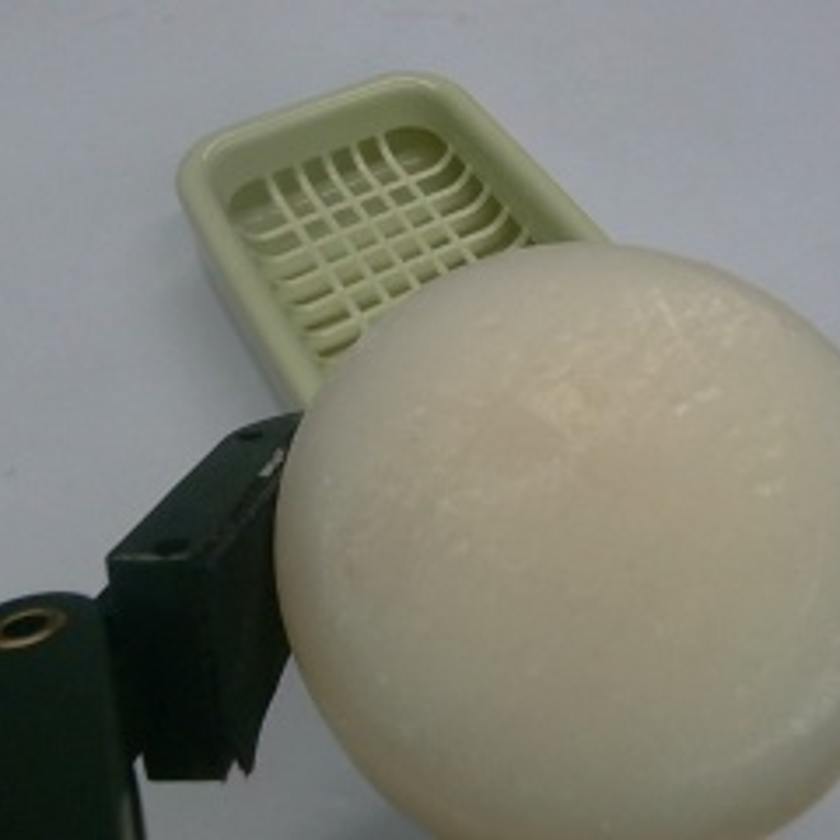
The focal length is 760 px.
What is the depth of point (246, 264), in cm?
17.9
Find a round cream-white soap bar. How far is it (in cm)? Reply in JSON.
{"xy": [600, 533], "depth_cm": 6.5}
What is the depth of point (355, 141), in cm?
21.9
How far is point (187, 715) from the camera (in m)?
0.07
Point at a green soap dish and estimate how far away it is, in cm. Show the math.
Position in the image: (369, 187)
Endpoints: (222, 290), (504, 134)
Span in the image = √((504 - 222)² + (290 - 134)²) = 322 px
Physical span ≈ 8.6 cm
Distance = focal length × physical span / span in the image = 760 × 8.6 / 322 = 20.3 cm
